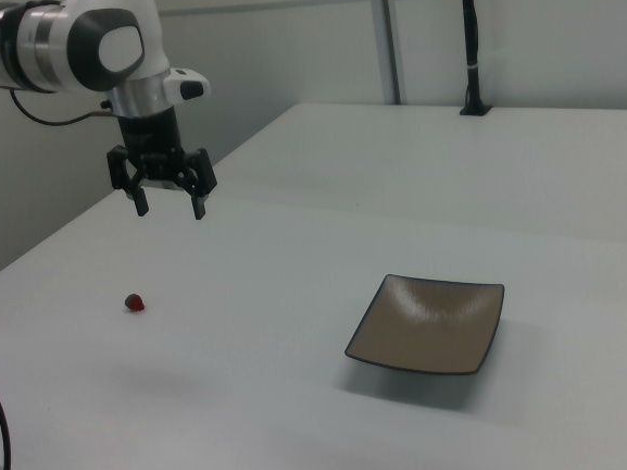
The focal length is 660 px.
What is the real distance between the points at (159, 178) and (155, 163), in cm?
2.4
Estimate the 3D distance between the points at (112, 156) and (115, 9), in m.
0.231
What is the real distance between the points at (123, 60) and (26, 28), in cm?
10.5
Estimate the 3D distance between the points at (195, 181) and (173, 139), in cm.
7.3
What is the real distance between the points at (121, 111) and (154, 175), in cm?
11.3
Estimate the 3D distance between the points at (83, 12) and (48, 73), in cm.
7.8
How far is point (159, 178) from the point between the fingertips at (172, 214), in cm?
6.6
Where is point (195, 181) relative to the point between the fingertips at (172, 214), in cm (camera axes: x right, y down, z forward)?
4.1, -4.7, -3.4
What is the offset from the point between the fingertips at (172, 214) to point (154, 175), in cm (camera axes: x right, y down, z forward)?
-1.3, -5.3, -4.5
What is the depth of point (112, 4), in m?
0.757
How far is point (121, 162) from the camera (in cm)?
93.5
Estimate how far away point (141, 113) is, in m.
0.846
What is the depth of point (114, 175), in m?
0.947
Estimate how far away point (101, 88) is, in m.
0.757
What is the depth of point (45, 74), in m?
0.740
